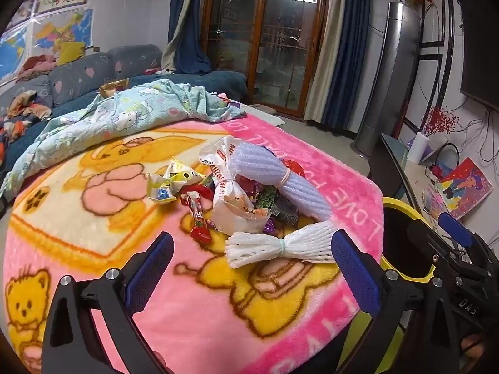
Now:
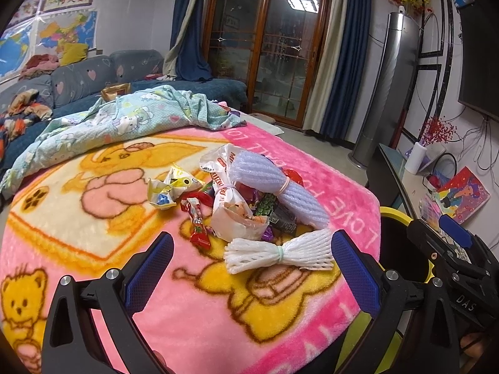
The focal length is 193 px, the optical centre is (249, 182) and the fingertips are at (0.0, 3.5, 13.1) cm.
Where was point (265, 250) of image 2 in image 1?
[267, 243]
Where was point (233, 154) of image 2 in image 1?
[233, 146]
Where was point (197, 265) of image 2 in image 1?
[198, 259]
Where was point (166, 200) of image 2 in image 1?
[166, 194]
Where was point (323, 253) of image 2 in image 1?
[326, 246]
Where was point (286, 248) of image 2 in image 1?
[288, 240]
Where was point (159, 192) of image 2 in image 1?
[159, 187]
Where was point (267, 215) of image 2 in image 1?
[268, 207]
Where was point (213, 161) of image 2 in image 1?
[212, 154]
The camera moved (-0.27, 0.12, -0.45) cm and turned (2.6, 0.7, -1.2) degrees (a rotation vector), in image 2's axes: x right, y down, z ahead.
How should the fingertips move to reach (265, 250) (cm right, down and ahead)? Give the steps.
In image 1: (267, 243)
Lens distortion: small
Without the rotation = (267, 243) rotated by (-2.6, -0.7, 1.2) degrees = (263, 253)
Parallax in y = 253 − 250 = 3 px, too small to triangulate
Depth ≈ 21.5 cm
Right of the camera ≈ 1.9 cm
Down from the camera ≈ 8.0 cm
Offset = (right, down, depth) − fingertips = (1.9, 8.0, 21.5) − (0.0, 3.5, 13.1) = (1.9, 4.5, 8.4) cm
Between the fingers? no
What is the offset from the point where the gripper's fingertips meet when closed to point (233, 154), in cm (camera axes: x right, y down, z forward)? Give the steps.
In image 1: (233, 146)
Lens distortion: small
Without the rotation = (233, 146) rotated by (-2.6, -0.7, 1.2) degrees = (231, 155)
Parallax in x = 231 − 233 = -2 px, too small to triangulate
Depth ≈ 31.4 cm
Right of the camera = (x − centre x) × depth ÷ focal length = (233 − 249) × 31.4 ÷ 193 = -2.6 cm
Down from the camera = (y − centre y) × depth ÷ focal length = (154 − 182) × 31.4 ÷ 193 = -4.6 cm
Offset = (right, down, depth) − fingertips = (-2.6, -4.6, 31.4) − (0.0, 3.5, 13.1) = (-2.6, -8.1, 18.3) cm
Between the fingers? no
